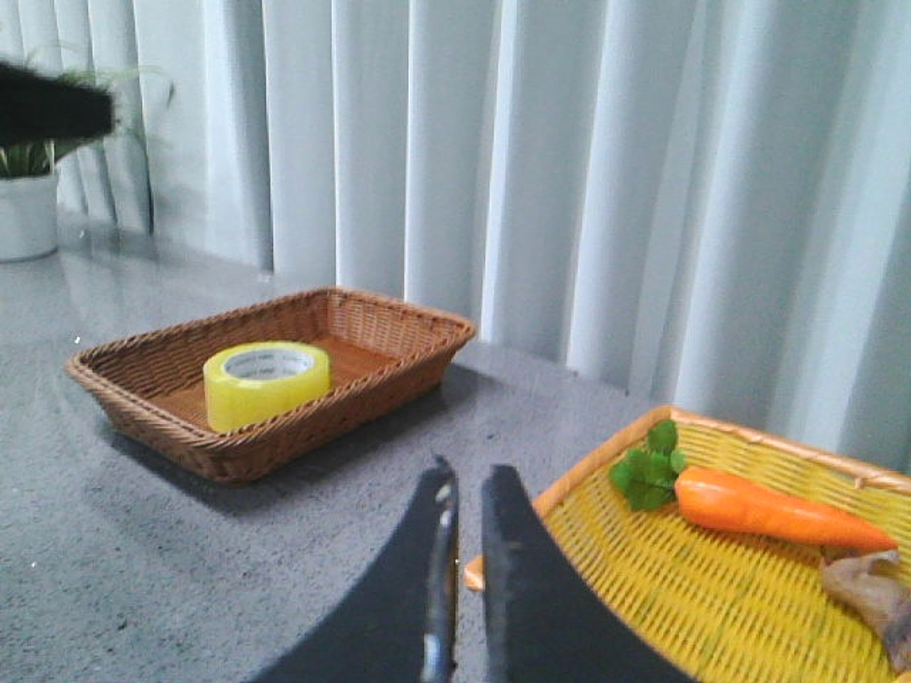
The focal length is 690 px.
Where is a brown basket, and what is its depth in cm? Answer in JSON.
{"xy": [390, 347], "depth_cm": 79.8}
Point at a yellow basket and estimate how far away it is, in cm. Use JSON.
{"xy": [732, 605], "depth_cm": 44.8}
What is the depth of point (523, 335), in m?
0.89
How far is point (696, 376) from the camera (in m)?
0.74
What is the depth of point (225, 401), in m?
0.60
